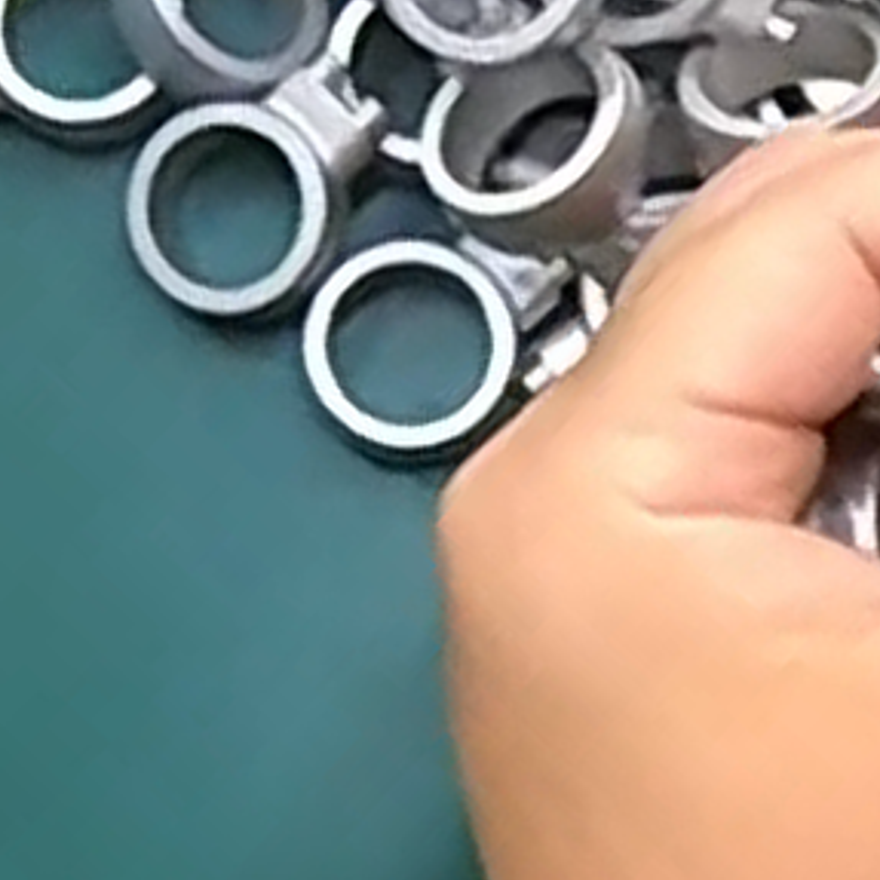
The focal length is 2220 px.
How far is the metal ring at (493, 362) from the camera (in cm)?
26.9
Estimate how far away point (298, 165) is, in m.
0.263
